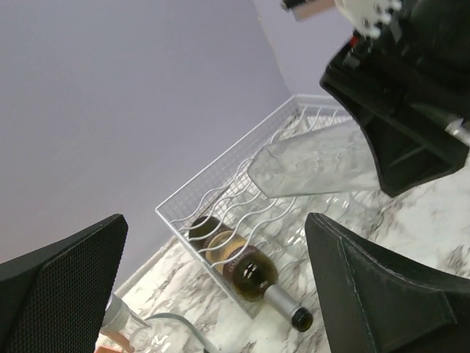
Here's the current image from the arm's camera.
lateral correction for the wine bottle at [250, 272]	right
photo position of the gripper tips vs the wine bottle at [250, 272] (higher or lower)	higher
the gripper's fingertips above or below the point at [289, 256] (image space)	above
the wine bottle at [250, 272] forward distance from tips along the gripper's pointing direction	115 mm
